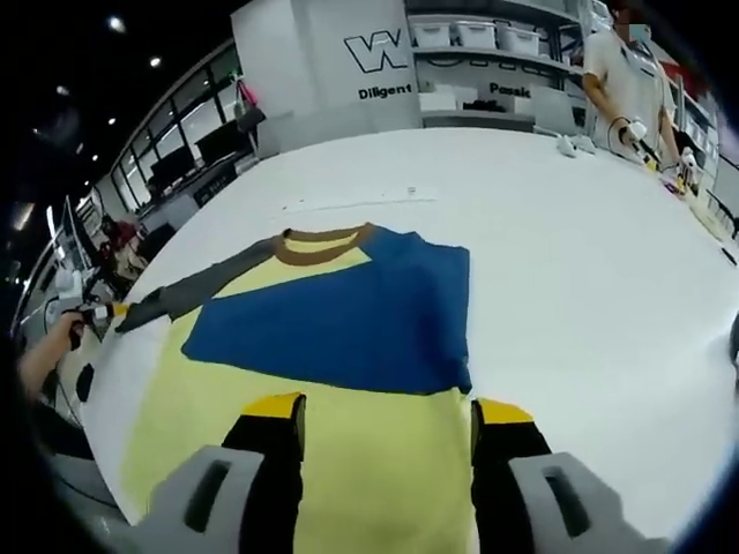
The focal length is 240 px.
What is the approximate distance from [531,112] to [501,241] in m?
2.011

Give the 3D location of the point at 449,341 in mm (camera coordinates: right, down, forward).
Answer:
(45, 35, 160)

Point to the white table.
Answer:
[576,266]

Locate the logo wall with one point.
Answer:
(382, 53)

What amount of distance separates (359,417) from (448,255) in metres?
0.164

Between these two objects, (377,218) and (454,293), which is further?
(377,218)

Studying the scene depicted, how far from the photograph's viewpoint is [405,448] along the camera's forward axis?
0.127 metres

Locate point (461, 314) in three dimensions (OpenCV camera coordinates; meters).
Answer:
(0.059, 0.019, 0.178)

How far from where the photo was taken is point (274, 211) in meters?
0.406

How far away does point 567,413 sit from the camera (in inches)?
4.52

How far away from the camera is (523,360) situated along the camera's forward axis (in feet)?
0.498

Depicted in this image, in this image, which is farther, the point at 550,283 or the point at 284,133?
the point at 284,133

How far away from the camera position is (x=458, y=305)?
18.4 cm

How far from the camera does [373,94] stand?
182.8 cm

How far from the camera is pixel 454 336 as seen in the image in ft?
0.530

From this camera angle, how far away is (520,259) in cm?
22.1

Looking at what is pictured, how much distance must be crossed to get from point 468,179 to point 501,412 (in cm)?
38.4

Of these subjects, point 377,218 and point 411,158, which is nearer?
point 377,218

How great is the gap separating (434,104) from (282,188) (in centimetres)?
158.6
